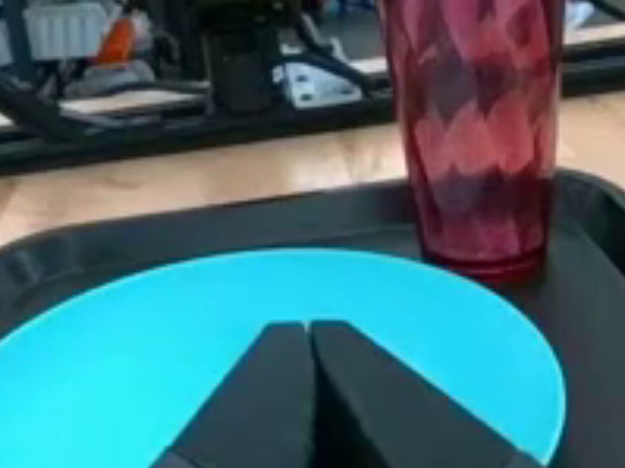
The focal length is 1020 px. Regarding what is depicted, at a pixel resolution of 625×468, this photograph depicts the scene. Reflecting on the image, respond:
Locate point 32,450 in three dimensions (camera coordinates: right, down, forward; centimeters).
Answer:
(-10.9, 8.4, 39.0)

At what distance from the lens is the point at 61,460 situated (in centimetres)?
38.9

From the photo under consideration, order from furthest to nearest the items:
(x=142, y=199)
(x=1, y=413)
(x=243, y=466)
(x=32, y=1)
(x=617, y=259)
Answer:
(x=32, y=1) → (x=142, y=199) → (x=617, y=259) → (x=1, y=413) → (x=243, y=466)

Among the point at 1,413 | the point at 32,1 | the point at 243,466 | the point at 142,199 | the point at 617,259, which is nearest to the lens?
the point at 243,466

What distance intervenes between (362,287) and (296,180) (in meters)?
0.205

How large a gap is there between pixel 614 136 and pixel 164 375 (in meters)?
0.362

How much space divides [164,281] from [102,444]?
0.109 meters

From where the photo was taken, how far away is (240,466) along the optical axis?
7.2 cm

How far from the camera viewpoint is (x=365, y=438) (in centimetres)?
8.1

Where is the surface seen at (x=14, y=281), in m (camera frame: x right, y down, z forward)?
(-0.163, 0.026, 0.543)

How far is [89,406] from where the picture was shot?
1.377 feet

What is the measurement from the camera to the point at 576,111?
0.722m

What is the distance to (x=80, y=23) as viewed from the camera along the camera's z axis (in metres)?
2.975

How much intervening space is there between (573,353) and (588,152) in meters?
0.243

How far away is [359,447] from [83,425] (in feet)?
1.138

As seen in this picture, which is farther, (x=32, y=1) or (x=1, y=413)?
(x=32, y=1)

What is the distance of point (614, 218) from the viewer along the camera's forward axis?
0.516 meters

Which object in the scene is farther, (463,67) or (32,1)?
(32,1)

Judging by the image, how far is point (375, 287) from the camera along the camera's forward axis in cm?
46.8

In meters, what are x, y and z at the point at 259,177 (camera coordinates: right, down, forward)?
(-0.037, -0.038, 0.678)

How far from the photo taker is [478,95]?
0.458 meters

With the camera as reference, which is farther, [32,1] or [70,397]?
[32,1]

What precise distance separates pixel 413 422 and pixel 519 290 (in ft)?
1.376
